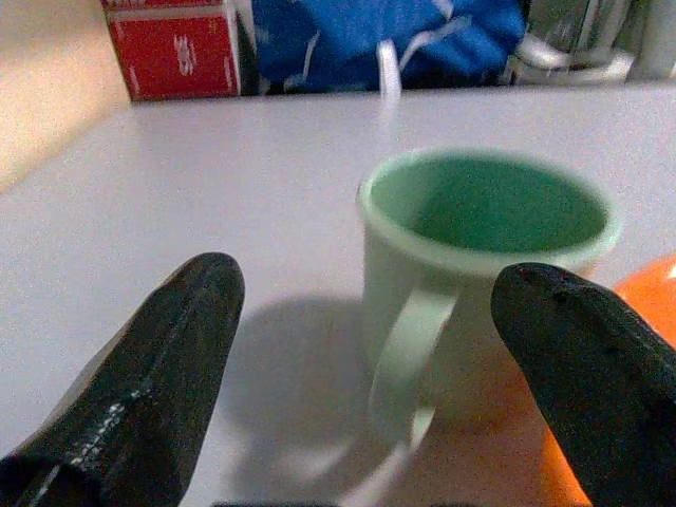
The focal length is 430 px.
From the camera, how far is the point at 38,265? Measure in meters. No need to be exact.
0.26 meters

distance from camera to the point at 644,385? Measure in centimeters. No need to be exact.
6 centimeters

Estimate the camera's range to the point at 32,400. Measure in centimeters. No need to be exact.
18 centimeters

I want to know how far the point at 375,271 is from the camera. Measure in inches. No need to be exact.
6 inches

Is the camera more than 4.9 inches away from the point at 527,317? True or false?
false

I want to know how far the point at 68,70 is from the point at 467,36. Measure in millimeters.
481 millimeters

